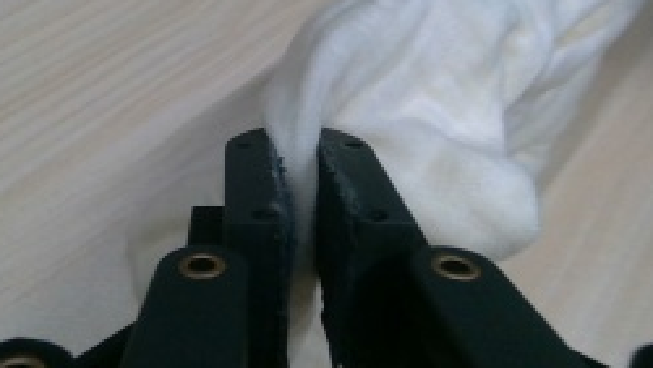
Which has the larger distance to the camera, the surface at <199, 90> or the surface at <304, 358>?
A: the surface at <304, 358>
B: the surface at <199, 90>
B
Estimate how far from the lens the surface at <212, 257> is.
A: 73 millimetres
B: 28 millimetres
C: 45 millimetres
A
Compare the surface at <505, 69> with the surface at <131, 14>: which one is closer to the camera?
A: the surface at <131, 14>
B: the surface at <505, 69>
B
